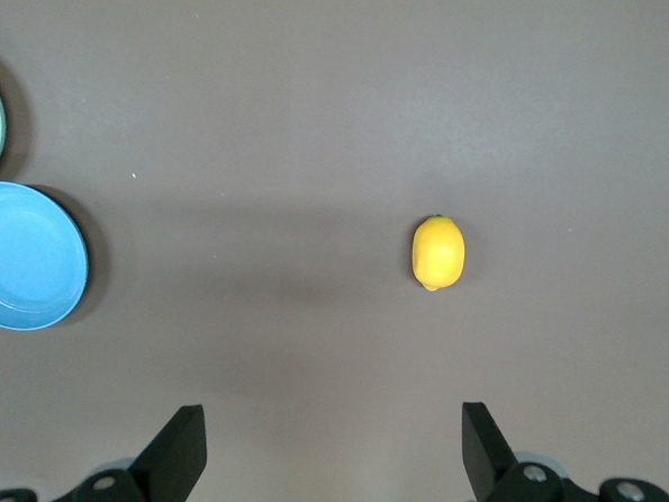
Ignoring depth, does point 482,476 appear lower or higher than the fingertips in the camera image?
Lower.
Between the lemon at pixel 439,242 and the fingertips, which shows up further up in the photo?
The lemon at pixel 439,242.
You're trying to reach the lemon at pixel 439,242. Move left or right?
Right.
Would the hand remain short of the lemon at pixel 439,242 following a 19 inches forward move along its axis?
No.
